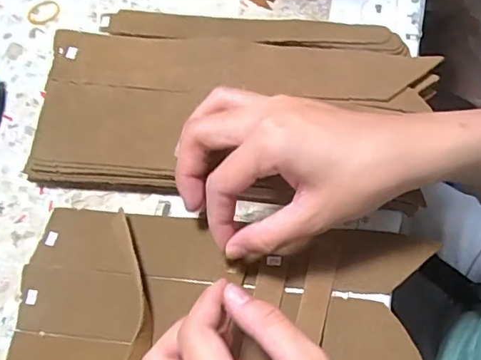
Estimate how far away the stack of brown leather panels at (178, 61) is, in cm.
33.8
